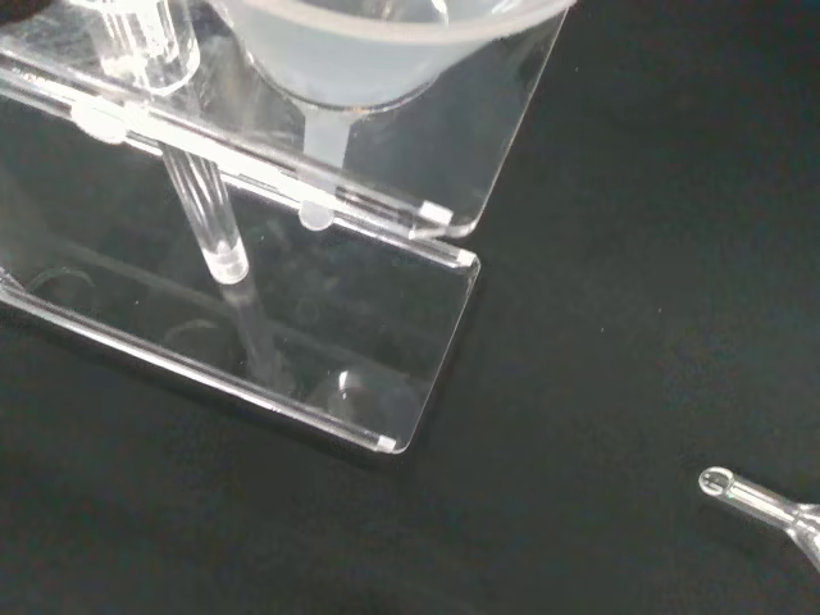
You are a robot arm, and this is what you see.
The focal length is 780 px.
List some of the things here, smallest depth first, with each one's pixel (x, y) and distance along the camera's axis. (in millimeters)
- clear glass tube: [151, 45]; 173 mm
- clear glass tube: [801, 522]; 309 mm
- clear acrylic rack: [174, 205]; 351 mm

